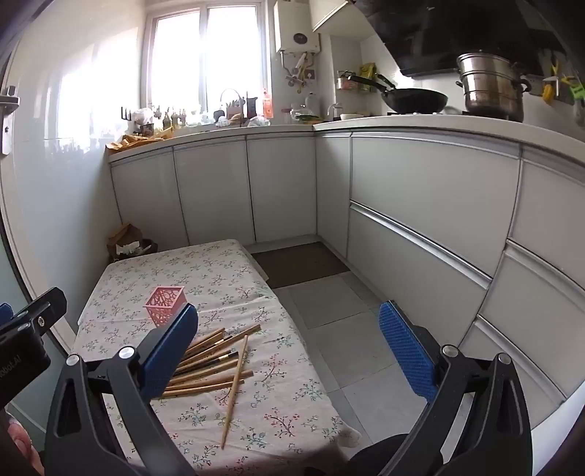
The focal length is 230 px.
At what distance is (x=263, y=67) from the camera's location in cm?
145.5

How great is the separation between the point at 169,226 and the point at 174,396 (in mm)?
1049

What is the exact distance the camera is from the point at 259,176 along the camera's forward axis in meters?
1.216

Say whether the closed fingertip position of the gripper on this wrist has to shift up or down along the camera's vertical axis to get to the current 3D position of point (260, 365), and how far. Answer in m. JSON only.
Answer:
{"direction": "down", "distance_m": 0.194}

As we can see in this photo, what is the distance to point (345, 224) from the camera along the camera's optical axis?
43.09 inches

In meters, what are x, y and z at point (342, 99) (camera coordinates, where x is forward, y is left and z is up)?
(1.351, -0.387, 1.020)

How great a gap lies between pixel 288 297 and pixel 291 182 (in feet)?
2.153

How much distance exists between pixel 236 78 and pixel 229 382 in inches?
77.85

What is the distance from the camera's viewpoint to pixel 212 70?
54.00 inches

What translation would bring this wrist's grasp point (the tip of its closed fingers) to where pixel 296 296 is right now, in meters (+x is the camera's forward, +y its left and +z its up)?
(0.914, -0.036, -0.218)

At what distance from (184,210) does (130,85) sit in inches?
44.76

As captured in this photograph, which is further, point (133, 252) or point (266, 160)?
point (266, 160)

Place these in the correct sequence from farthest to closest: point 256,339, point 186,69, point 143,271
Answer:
point 186,69, point 143,271, point 256,339

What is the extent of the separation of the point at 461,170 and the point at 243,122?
56.41 inches

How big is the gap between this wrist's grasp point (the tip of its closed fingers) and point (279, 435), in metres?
0.276

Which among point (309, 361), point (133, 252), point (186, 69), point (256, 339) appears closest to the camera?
point (309, 361)

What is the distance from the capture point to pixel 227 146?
3.588 ft

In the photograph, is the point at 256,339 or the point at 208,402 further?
the point at 256,339

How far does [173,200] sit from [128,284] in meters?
0.629

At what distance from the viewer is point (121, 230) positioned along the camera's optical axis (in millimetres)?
921

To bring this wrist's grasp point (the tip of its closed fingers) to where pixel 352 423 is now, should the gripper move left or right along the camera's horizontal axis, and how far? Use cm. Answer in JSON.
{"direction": "right", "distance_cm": 18.2}

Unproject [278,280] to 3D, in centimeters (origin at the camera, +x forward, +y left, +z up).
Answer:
(116.6, 5.2, -19.9)

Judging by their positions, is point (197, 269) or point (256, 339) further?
point (197, 269)

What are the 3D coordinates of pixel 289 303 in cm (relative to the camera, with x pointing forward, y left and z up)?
(99.9, -0.4, -27.8)

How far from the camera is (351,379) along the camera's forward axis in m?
0.619

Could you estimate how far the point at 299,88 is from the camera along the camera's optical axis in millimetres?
1509

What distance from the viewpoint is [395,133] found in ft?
2.062
